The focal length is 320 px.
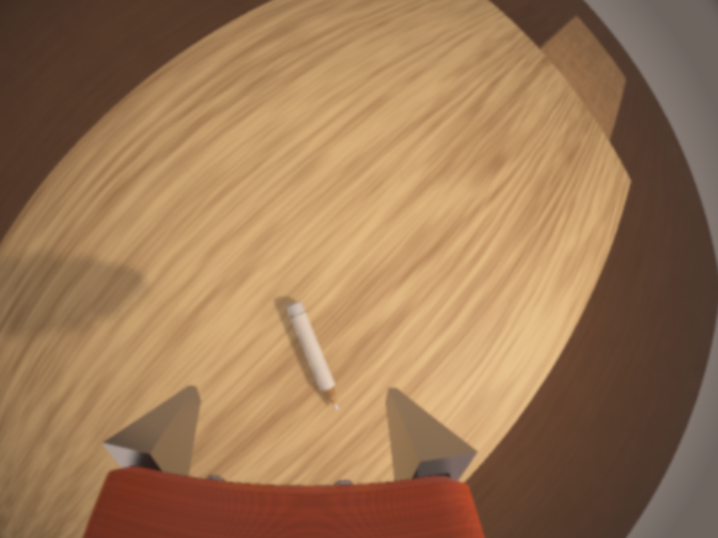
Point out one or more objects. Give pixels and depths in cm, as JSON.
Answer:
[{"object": "marker", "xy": [313, 351], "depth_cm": 22.4}]

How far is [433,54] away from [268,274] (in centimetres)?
29.9

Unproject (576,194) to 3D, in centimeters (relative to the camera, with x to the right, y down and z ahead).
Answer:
(28.3, -9.7, 33.7)

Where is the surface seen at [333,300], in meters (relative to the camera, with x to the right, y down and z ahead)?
(-0.020, 0.024, 0.244)

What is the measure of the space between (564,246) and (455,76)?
22.8 cm

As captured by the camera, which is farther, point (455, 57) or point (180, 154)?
point (455, 57)

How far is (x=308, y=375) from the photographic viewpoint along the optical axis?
0.768 feet

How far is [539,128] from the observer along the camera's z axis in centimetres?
32.9

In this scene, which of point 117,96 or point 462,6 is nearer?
point 462,6

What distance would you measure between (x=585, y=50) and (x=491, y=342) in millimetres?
1586

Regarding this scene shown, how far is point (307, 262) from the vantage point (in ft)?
0.789

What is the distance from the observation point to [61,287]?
0.181 m

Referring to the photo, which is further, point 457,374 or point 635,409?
point 635,409

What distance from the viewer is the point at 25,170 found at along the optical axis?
72.1cm

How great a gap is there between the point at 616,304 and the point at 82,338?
2228mm

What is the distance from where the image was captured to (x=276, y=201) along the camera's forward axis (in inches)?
9.36

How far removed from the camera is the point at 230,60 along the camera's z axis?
0.235 m

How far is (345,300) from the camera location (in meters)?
0.246
